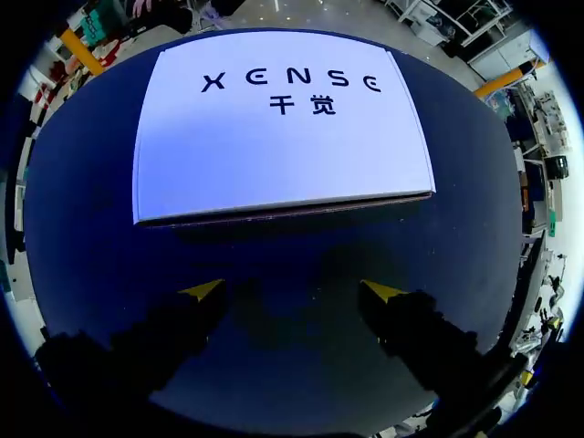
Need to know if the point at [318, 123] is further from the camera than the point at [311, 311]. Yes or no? no
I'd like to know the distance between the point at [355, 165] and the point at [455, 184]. 17.8cm
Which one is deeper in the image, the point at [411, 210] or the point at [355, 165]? the point at [411, 210]
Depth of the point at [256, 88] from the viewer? 8.8cm
